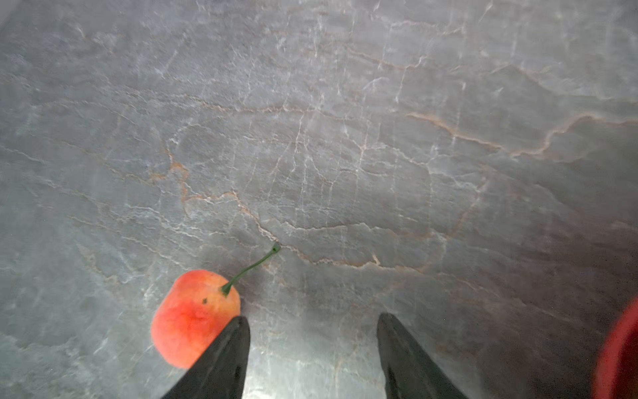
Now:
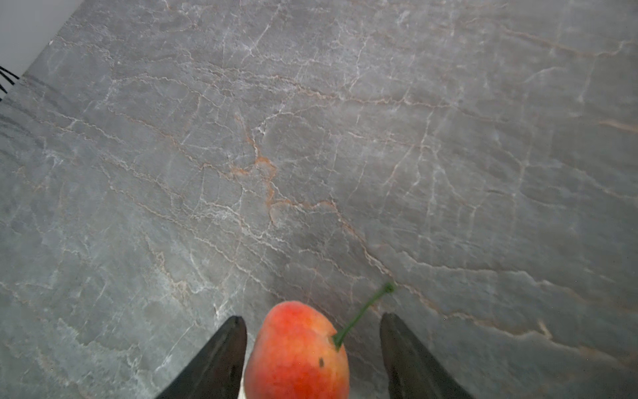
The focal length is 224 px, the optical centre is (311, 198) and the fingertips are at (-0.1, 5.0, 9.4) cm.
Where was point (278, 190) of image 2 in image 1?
[190, 188]
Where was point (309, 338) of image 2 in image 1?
[198, 288]
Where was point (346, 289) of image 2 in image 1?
[245, 256]
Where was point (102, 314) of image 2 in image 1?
[39, 318]
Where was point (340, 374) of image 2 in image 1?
[223, 309]
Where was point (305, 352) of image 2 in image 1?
[192, 296]
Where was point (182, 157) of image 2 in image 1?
[106, 170]
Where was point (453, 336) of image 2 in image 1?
[319, 276]
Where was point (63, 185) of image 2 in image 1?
out of view
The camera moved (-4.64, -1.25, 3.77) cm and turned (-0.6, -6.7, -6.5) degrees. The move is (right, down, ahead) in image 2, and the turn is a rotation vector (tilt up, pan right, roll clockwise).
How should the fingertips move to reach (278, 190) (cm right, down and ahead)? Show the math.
Match in image 1: (190, 188)
Lens distortion: small
Corrected for the turn = (190, 188) rotated by (0.6, 6.7, 6.5) degrees = (224, 175)
Parallax in x = 224 - 278 = -54 px
Pixels from centre = 224 - 311 = -87 px
Depth = (focal length * move right - pixels from centre * move ahead) / parallax = (224 * (-4.64) - (-87) * 3.77) / (-54) = (-1039.36 - (-327.99)) / (-54) = -711.37 / (-54) = 13.2 cm
Right of the camera = (x - centre x) * depth / focal length = (278 - 311) * 13.2 / 224 = -1.9 cm
Down from the camera = (y - centre y) * depth / focal length = (190 - 198) * 13.2 / 224 = -0.5 cm
Offset = (right, down, depth) - fingertips = (-1.9, -0.5, 13.2) - (-0.1, 5.0, 9.4) = (-1.8, -5.5, 3.8) cm
Would closing now pinch that exact spot? no
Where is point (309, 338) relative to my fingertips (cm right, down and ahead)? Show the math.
Match in image 1: (198, 288)
Lens distortion: small
Corrected for the turn = (198, 288) rotated by (0.6, 6.7, 6.5) degrees = (221, 270)
Parallax in x = 221 - 309 = -88 px
Pixels from centre = 221 - 311 = -90 px
Depth = (focal length * move right - pixels from centre * move ahead) / parallax = (224 * (-4.64) - (-90) * 3.77) / (-88) = (-1039.36 - (-339.3)) / (-88) = -700.06 / (-88) = 8.0 cm
Right of the camera ~ -0.1 cm
Down from the camera ~ 4.7 cm
Offset = (right, down, depth) - fingertips = (-0.1, 4.7, 8.0) - (-0.1, 5.0, 9.4) = (0.0, -0.3, -1.4) cm
Would closing now pinch that exact spot? yes
